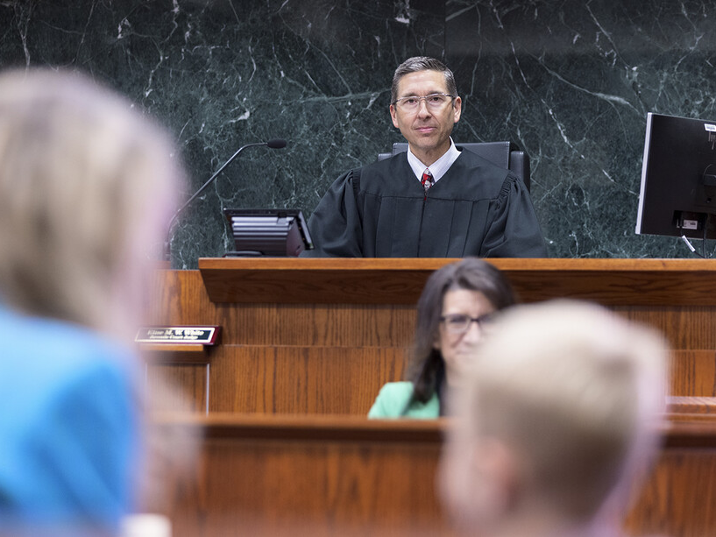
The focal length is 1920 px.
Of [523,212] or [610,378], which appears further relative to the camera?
[523,212]

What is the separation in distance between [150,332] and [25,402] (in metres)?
5.16

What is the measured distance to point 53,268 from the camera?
140 centimetres

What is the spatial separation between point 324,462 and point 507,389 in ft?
6.74

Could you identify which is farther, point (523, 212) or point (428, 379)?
point (523, 212)

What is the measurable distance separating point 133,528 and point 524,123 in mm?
10031

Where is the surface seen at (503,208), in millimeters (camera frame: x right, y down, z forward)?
(577, -237, 7615)

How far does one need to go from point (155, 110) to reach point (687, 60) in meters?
3.30

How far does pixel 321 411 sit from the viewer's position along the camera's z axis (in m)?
6.13

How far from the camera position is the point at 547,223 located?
1147 cm

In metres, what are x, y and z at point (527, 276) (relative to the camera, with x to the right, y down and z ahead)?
(0.51, 0.02, 5.77)

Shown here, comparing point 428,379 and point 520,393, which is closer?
point 520,393

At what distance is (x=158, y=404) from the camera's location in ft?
6.00

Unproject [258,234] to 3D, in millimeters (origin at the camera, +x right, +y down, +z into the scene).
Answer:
(-328, -113, 6371)

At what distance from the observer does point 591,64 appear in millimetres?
11506

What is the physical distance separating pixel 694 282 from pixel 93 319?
14.4ft

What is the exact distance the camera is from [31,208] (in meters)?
1.40

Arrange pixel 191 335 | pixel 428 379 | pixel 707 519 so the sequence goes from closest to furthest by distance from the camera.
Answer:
pixel 707 519 < pixel 428 379 < pixel 191 335

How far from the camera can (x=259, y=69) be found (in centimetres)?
1191

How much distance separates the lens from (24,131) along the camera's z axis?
1.47 metres

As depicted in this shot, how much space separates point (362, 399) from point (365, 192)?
1.88 m

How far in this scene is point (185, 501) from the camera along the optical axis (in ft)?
11.7

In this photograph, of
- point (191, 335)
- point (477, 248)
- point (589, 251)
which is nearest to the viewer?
point (191, 335)
